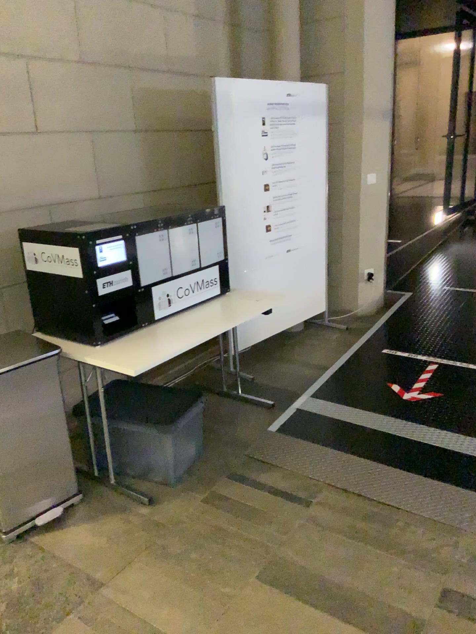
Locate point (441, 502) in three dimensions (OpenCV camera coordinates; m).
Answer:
(0.88, 0.83, 2.28)

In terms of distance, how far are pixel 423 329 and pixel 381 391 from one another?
88 centimetres

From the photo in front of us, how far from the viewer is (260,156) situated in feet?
11.9

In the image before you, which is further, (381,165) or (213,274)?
(381,165)

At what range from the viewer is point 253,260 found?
12.3 feet

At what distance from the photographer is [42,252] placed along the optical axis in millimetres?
2373

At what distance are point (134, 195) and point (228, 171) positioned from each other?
0.67m

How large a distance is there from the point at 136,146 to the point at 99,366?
1863mm

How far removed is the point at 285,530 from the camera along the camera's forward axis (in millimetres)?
2188

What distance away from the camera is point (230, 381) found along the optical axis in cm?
354

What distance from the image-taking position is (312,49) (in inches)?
169

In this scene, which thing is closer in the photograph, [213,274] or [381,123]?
[213,274]

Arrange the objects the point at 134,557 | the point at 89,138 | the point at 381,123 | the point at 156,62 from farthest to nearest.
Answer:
the point at 381,123 > the point at 156,62 > the point at 89,138 > the point at 134,557

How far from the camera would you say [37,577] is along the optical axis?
2023mm

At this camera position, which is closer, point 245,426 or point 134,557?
point 134,557

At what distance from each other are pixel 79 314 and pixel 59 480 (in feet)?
2.63

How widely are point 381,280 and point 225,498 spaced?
9.89ft

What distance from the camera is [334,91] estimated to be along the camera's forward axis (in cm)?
426

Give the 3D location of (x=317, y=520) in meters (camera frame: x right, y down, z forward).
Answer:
(0.34, 0.89, 2.24)

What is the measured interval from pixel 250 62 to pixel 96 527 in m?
3.74

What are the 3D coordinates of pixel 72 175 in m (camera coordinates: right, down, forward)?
(-0.98, -0.80, 3.13)

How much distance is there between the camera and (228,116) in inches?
132

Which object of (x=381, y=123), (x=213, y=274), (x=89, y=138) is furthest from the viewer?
(x=381, y=123)
